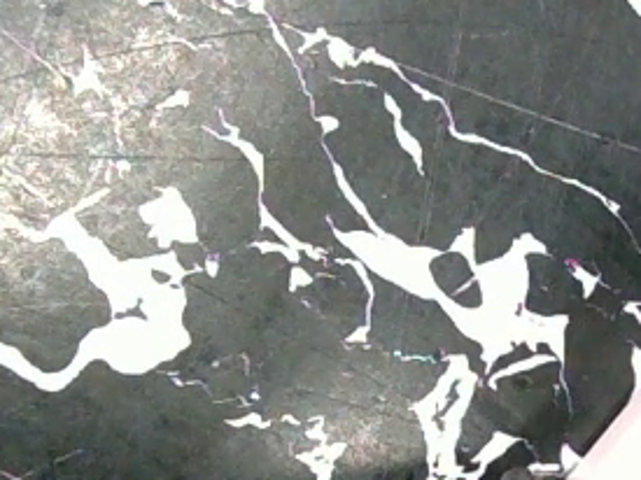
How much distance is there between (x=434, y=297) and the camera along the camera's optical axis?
151 mm

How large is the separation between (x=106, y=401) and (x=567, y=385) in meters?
0.068

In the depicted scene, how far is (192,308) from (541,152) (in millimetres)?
59

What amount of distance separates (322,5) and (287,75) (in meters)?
0.012

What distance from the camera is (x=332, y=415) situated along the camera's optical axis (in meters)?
0.145

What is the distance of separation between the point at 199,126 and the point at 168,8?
0.052 ft

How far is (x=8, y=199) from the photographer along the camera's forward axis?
137 millimetres

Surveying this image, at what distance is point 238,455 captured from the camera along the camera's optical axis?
0.140 m

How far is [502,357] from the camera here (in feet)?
0.503

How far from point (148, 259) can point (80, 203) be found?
1.0 centimetres

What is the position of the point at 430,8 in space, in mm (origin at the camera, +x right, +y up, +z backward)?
(17, 34, -156)

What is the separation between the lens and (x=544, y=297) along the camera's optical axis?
0.156m

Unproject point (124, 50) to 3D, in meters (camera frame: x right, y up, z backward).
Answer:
(-0.024, 0.024, -0.143)

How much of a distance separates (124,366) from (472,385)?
0.049 metres

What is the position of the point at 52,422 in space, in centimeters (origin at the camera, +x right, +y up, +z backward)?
(-3.3, -2.3, -13.5)

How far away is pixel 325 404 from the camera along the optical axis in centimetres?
14.5

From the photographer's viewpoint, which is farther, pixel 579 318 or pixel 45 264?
pixel 579 318

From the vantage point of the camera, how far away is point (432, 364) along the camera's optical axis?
150mm

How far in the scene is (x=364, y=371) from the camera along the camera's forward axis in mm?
147
